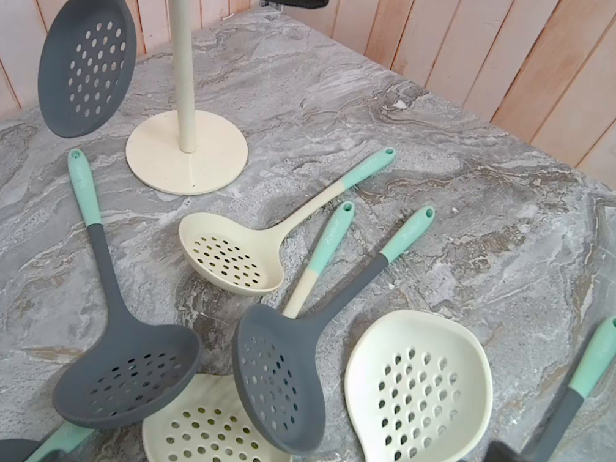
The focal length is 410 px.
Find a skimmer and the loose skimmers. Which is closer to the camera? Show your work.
Skimmer: pixel (89, 65), depth ≈ 28.5 cm
Loose skimmers: pixel (416, 338), depth ≈ 32.8 cm
Compare the depths: 28.5 < 32.8
Closer: skimmer
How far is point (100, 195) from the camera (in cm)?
42.7
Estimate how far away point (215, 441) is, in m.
0.284
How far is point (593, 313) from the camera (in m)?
0.411
